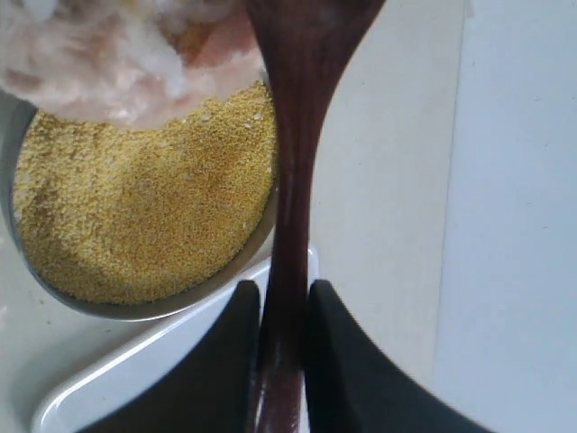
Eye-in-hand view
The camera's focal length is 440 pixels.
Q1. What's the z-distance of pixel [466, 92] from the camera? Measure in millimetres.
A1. around 516 mm

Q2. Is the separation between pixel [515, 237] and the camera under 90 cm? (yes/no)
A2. yes

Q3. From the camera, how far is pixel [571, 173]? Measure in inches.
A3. around 17.9 in

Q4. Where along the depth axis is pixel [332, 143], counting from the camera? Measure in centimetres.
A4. around 40.5 cm

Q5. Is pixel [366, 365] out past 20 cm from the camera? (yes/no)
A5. no

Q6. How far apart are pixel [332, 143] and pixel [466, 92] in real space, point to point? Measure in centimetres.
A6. around 21.2 cm

